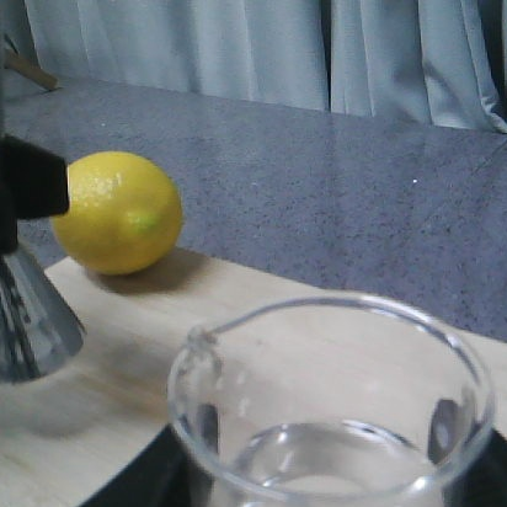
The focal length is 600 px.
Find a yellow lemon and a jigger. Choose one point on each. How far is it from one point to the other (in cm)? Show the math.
Yellow lemon: at (121, 224), depth ≈ 29.8 cm
Jigger: at (27, 331), depth ≈ 22.0 cm
Difference in the image plane ≈ 4.7 cm
Depth difference = 29.8 - 22.0 = 7.8 cm
Straight-line distance = sqrt(difference in the image plane^2 + depth difference^2) = sqrt(4.7^2 + 7.8^2) = 9.1 cm
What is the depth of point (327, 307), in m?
0.107
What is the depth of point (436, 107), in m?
0.599
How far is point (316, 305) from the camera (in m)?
0.107
